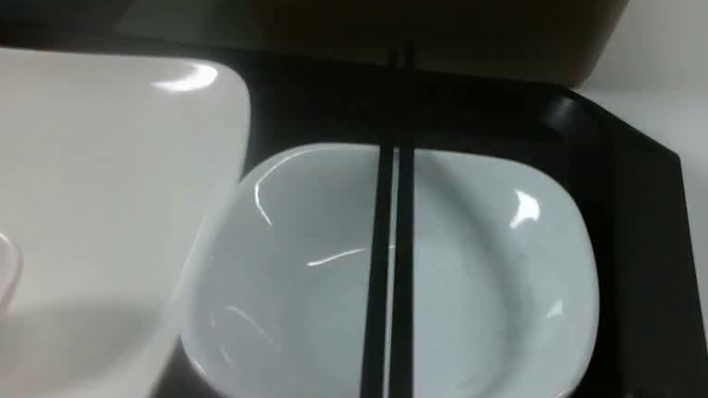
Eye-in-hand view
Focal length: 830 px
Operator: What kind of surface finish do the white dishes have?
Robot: Smooth and glossy
Operator: Find the depth of the dish at column 496, row 290.
Robot: around 28 cm
Operator: what depth is the spot at pixel column 137, row 86 at
Robot: around 37 cm
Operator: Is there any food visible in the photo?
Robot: No, there is no food in view.
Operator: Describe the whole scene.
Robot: Glossy white dishes with rounded corners sit on a black surface that looks like a tray. A pair of thin, dark, stick-like objects lies across one of the dishes. A brownish object is partly visible at the top, and a pale surface shows on the right.
